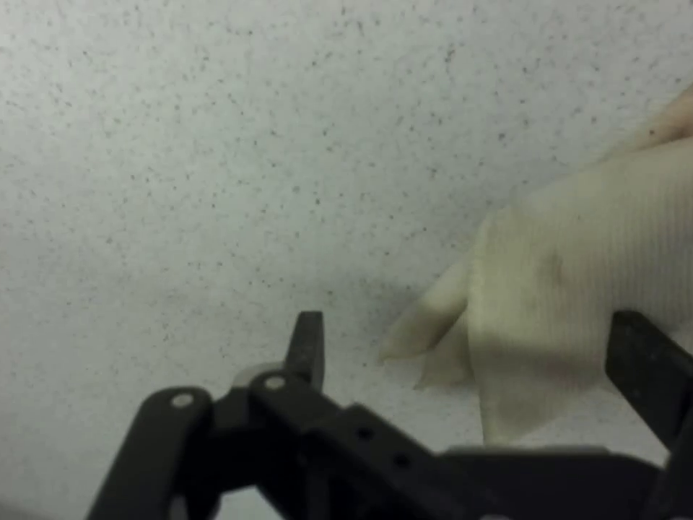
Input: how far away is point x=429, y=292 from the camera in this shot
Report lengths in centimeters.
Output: Roughly 22.7 centimeters.
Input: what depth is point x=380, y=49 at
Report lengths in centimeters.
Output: About 17.9 centimeters.
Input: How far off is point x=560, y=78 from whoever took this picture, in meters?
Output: The camera is 0.172 meters from point x=560, y=78.
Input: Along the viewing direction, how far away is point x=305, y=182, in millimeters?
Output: Approximately 213 millimeters.
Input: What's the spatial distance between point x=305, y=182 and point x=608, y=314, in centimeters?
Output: About 12.1 centimeters apart.
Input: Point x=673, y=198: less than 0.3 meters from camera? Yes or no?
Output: Yes.
